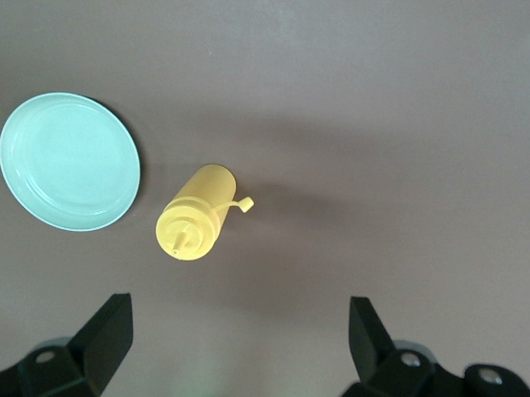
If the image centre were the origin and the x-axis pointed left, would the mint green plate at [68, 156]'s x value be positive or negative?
Positive
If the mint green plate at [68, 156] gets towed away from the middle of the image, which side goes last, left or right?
Right
